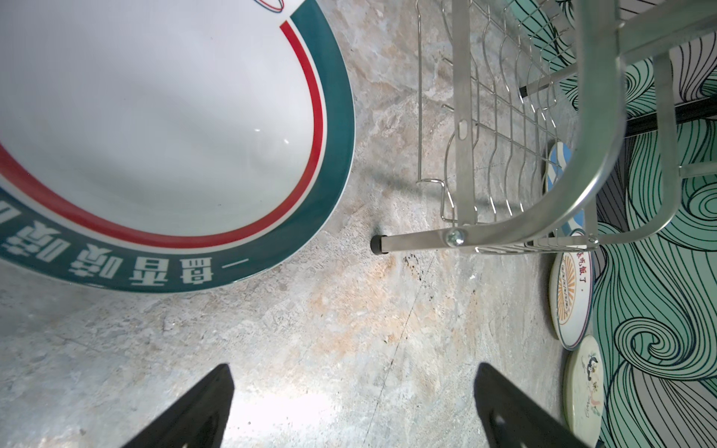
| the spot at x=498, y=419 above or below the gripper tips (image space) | below |
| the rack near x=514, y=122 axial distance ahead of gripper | 36 centimetres |
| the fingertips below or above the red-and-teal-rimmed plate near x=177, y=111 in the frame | below |
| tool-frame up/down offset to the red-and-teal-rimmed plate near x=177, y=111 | up by 8 centimetres |
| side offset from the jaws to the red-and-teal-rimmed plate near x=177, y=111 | left by 9 centimetres |
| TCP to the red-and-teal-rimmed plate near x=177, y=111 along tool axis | 9 centimetres |
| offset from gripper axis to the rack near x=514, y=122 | right by 25 centimetres, up by 5 centimetres |
